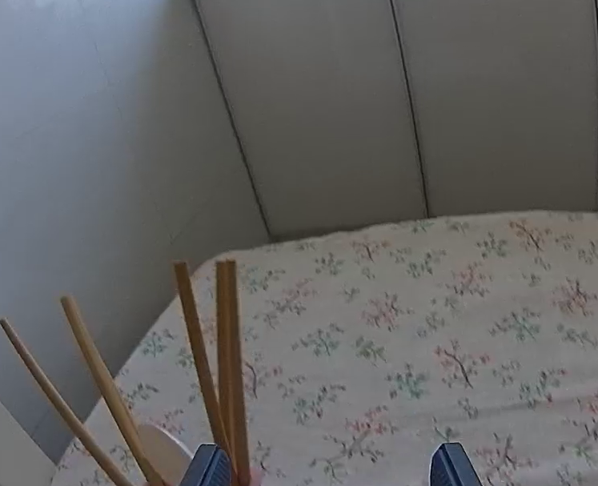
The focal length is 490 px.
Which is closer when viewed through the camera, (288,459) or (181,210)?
(288,459)

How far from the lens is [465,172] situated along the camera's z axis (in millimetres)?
1032

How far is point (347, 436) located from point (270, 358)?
13.8 centimetres

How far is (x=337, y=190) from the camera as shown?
114.4 cm

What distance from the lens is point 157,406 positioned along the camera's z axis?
0.475m

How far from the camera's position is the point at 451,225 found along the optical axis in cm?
60.5

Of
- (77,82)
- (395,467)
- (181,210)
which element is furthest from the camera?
(181,210)

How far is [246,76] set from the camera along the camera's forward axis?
1050mm

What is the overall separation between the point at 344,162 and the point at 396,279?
0.589 meters

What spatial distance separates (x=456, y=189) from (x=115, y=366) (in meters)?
0.788

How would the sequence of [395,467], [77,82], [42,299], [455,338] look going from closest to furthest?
[395,467]
[455,338]
[42,299]
[77,82]

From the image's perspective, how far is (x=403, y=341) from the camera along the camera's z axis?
1.544 ft

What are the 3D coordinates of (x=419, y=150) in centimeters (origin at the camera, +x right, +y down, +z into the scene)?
(25.7, -20.5, 103.6)

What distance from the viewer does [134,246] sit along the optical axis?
2.547ft

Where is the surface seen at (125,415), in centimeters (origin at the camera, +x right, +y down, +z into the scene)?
(-10.6, 9.9, 26.8)

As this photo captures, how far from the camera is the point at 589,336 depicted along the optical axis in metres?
0.404

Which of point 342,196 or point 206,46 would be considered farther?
point 342,196

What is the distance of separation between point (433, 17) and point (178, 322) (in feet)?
2.426

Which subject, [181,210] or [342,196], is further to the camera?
[342,196]

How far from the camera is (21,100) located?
565mm

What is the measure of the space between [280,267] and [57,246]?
0.310 meters

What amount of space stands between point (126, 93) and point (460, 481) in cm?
82.5

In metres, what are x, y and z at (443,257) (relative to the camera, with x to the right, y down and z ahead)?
(0.170, 0.014, 0.562)
